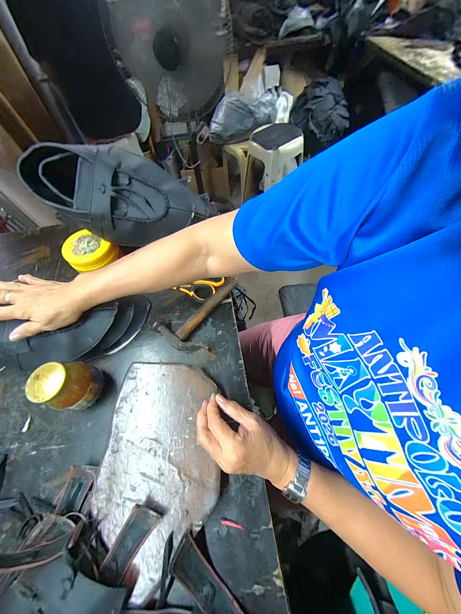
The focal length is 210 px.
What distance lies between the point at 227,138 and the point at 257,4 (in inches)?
24.06

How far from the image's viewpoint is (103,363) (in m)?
0.391

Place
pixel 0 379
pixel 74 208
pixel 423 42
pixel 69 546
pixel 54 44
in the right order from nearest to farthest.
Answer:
pixel 69 546
pixel 74 208
pixel 0 379
pixel 423 42
pixel 54 44

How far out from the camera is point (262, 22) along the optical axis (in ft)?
3.680

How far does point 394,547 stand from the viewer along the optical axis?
232 mm

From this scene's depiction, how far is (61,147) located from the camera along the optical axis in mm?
328

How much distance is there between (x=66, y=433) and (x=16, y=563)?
0.444 feet

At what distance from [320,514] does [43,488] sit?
1.280 ft

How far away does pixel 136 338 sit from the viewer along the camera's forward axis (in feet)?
1.347

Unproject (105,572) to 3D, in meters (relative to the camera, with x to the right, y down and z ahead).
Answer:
(-0.144, 0.307, 0.239)

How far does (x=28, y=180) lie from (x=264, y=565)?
652 mm

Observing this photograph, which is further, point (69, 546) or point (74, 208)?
point (74, 208)

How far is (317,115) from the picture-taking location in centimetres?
118.6

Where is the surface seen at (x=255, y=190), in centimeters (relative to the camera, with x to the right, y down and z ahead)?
(20.1, -92.5, 163.8)

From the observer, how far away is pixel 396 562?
231mm

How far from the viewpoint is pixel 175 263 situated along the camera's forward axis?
0.304 m

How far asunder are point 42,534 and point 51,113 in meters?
2.419

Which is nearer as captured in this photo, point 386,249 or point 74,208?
point 386,249

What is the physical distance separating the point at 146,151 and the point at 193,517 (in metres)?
2.109

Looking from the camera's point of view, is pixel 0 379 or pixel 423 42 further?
pixel 423 42

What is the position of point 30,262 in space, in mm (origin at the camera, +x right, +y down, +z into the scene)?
(-502, -111, 521)

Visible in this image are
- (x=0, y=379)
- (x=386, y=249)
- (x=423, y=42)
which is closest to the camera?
(x=386, y=249)

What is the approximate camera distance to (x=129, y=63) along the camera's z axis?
1.080 m
